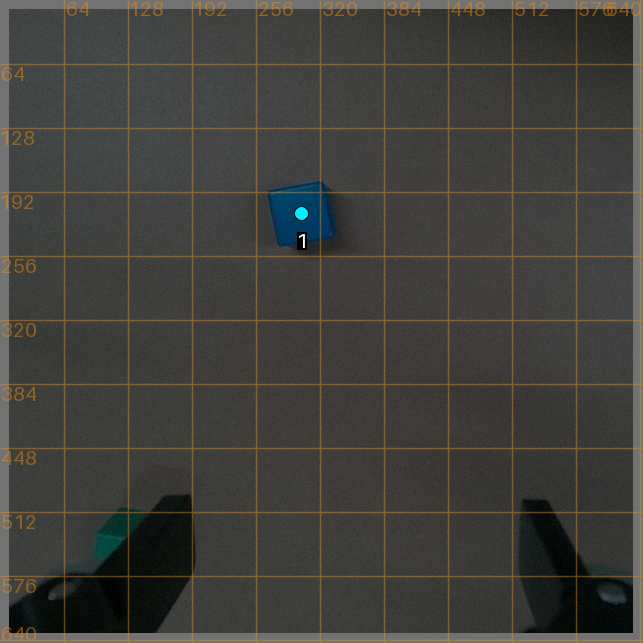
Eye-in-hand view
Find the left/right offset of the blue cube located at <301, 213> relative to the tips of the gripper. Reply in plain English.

Laterally, the blue cube located at <301, 213> lies away from the gripper tips by 72 mm left.

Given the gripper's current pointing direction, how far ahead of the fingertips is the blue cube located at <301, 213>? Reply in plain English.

The forward distance from the fingertips along the tool axis to the blue cube located at <301, 213> is 339 mm.

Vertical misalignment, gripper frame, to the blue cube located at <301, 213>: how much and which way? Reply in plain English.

Looking through the wrist camera, the vertical separation between the gripper's forward line and the blue cube located at <301, 213> is 106 mm up.

